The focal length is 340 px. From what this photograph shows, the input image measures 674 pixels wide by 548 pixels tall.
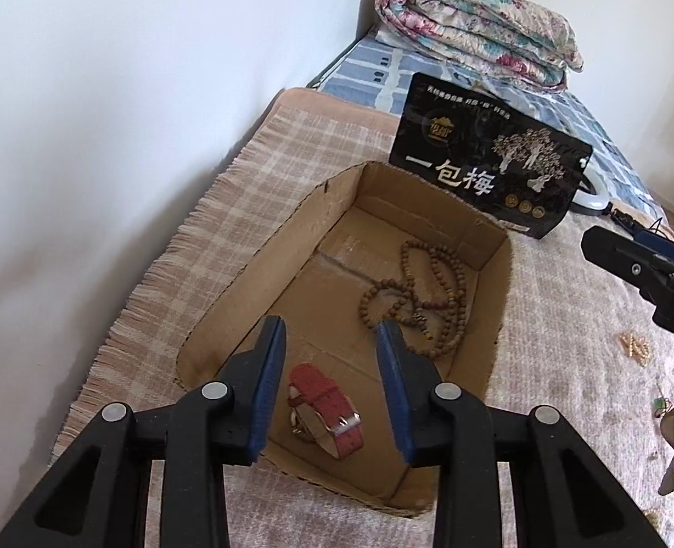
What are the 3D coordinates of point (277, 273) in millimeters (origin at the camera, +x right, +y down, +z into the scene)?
(-46, 0, 261)

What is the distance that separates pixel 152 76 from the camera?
8.18 inches

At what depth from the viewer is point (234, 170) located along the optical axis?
363mm

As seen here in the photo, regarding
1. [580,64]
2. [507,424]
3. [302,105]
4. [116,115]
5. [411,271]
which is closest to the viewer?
[507,424]

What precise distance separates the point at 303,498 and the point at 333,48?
89.2cm

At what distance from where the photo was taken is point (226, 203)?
33.2cm

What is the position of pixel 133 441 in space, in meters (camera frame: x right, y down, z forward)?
(-0.047, 0.041, 0.062)

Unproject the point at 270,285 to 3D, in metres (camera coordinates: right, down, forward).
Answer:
(-0.051, 0.009, 0.258)

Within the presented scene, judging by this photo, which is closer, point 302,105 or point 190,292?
point 190,292

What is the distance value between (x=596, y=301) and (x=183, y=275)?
470 mm

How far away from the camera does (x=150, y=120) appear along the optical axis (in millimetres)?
230

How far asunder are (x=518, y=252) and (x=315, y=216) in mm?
253

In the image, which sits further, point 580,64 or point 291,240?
point 580,64

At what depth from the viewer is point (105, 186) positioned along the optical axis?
0.681 ft

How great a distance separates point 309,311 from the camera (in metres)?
0.27

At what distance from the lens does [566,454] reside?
56mm

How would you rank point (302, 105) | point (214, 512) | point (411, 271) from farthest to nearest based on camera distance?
point (302, 105)
point (411, 271)
point (214, 512)

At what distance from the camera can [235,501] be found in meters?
0.18

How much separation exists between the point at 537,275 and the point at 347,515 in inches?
12.67

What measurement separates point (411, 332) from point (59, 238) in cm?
28.1

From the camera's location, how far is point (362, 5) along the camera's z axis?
32.88 inches

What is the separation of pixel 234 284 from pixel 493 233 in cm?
23.3

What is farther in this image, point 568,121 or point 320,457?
point 568,121
